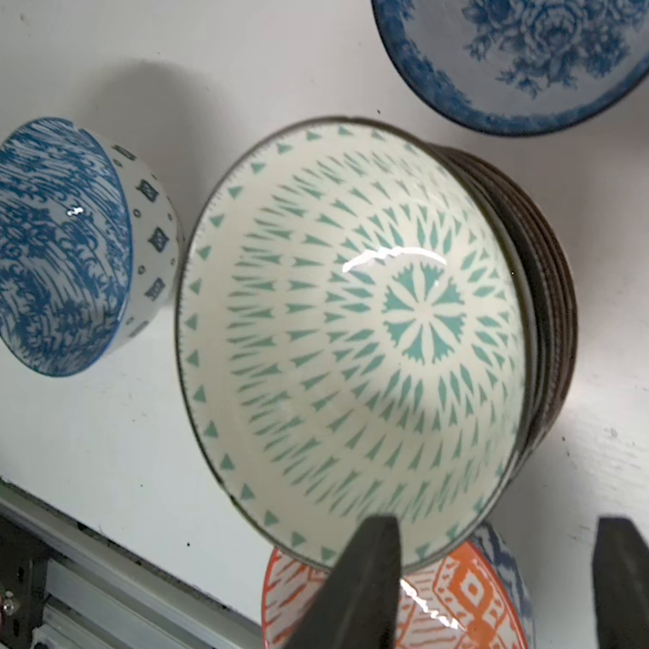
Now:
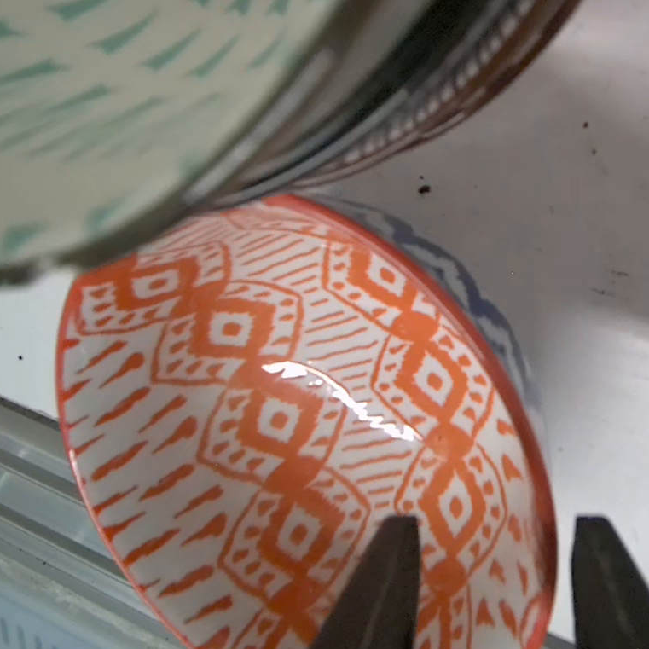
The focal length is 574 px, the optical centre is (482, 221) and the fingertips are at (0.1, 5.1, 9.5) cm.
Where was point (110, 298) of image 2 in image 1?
[297, 566]
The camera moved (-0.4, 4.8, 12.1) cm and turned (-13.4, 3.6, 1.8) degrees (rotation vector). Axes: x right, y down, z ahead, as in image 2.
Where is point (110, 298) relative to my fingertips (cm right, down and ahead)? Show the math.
Match in image 1: (297, 566)
Lens distortion: small
Without the rotation = (297, 566) rotated by (13.4, -3.6, -1.8) degrees = (286, 414)
Disparity in x = 286 − 110 = 176 px
Pixels from centre = 286 − 482 = -196 px
Depth = (focal length × move right − pixels from centre × move ahead) ÷ disparity = (574 × (-0.4) − (-196) × 12.1) ÷ 176 = (-229.6 − (-2371.6)) ÷ 176 = 2142 ÷ 176 = 12.2 cm
Right of the camera = (x − centre x) × depth ÷ focal length = (110 − 482) × 12.2 ÷ 574 = -7.9 cm
Down from the camera = (y − centre y) × depth ÷ focal length = (298 − 221) × 12.2 ÷ 574 = 1.6 cm
From the fingertips = (right, down, depth) − fingertips = (-7.9, 1.6, 12.2) − (0.1, 5.1, 9.5) = (-8.0, -3.5, 2.7) cm
Between the fingers? no
